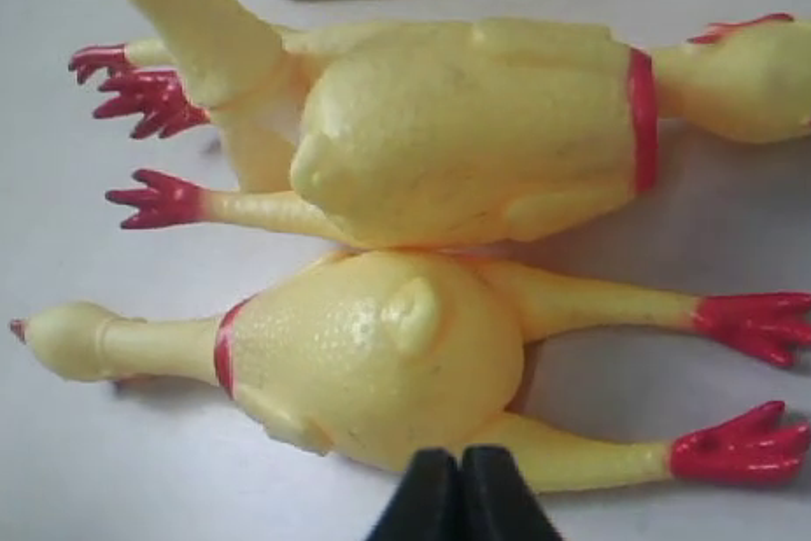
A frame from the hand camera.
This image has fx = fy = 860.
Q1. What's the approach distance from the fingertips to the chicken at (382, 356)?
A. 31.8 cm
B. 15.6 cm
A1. B

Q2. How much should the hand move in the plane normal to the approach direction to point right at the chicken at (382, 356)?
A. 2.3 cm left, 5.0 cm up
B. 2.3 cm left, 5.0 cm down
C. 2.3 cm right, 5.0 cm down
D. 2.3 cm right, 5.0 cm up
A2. B

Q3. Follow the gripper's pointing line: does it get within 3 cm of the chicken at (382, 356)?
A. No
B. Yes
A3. A

